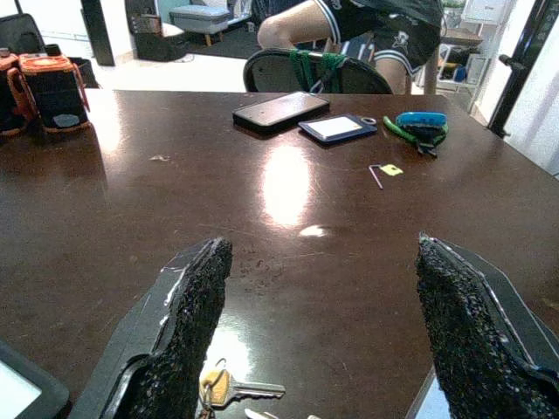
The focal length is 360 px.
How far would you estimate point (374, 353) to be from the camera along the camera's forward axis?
0.779 ft

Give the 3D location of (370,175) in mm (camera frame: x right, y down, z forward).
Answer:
(109, -38, 442)

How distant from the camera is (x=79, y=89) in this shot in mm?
495

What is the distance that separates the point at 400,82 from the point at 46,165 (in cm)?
104.6

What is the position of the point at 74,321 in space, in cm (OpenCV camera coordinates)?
(-14.7, 8.2, 24.9)

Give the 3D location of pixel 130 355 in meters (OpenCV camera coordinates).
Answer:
(-0.028, 0.027, 0.064)

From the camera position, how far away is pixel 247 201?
0.384 m

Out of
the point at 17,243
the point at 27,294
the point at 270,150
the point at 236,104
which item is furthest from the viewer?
the point at 236,104

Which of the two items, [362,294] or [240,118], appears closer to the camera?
[362,294]

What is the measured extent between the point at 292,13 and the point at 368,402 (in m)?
1.219

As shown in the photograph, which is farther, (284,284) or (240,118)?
(240,118)

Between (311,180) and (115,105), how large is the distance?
1.264 feet

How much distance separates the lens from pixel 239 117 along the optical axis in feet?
1.803

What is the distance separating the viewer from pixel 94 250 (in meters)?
0.310

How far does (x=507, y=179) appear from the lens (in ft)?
1.483

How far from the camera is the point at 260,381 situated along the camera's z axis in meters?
0.217

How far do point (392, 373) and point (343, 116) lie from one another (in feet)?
1.449

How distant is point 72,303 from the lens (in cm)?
26.2

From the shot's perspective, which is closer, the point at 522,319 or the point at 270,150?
the point at 522,319

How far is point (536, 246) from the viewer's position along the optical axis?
34.4 cm

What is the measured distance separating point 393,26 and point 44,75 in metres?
1.044

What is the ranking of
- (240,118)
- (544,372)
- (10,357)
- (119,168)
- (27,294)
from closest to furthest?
1. (544,372)
2. (10,357)
3. (27,294)
4. (119,168)
5. (240,118)

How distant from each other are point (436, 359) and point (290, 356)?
157mm
